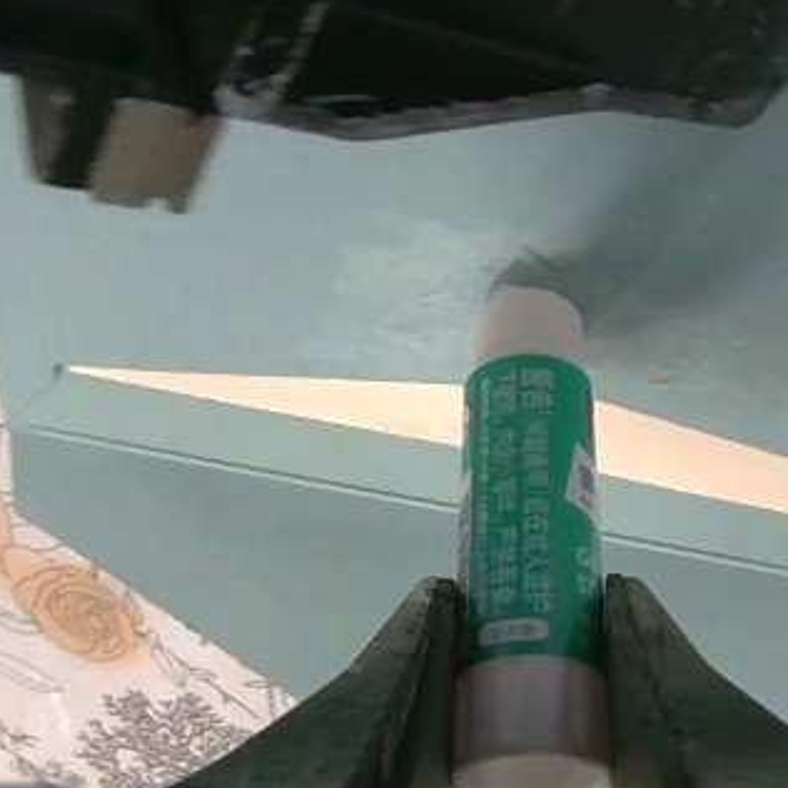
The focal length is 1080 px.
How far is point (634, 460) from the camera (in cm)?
18.7
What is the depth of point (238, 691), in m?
0.242
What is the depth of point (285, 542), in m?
0.214
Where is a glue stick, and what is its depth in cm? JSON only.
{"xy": [532, 689], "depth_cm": 12.7}
